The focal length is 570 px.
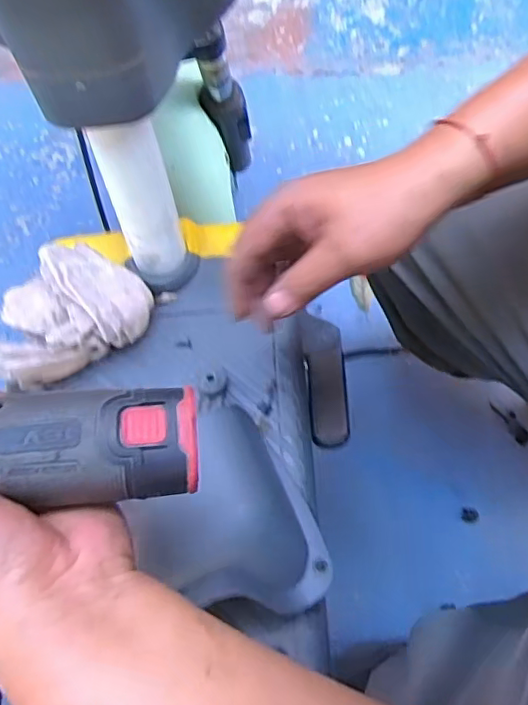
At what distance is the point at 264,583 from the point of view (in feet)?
1.33

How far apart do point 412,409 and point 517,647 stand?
49.7 cm

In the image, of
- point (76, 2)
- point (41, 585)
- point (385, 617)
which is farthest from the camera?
point (385, 617)

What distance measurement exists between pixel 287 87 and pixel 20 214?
51.3 cm

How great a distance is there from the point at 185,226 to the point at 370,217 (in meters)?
0.27

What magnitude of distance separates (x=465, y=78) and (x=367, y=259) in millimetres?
833

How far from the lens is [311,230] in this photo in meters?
0.35

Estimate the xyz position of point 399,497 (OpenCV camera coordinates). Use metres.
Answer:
(0.189, 0.202, 0.803)

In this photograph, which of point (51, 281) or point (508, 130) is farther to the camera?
point (51, 281)

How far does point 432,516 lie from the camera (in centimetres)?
78.8

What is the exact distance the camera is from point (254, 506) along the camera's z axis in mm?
422

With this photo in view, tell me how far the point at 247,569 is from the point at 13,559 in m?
0.20

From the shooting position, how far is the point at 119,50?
0.35m

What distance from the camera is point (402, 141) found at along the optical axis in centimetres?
97.1

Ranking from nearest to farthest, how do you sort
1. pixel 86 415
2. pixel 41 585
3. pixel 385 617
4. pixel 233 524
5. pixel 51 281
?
pixel 41 585 → pixel 86 415 → pixel 233 524 → pixel 51 281 → pixel 385 617

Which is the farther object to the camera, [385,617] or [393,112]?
[393,112]

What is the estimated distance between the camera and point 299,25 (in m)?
1.06

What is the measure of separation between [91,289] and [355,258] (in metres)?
0.26

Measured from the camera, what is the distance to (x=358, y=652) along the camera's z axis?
72.4cm

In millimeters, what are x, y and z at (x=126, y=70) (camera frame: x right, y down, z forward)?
(-86, -177, 357)

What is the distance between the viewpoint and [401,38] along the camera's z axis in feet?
3.38

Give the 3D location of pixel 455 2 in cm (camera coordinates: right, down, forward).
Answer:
(36.4, -66.5, 104.7)

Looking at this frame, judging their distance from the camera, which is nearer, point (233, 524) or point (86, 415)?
point (86, 415)
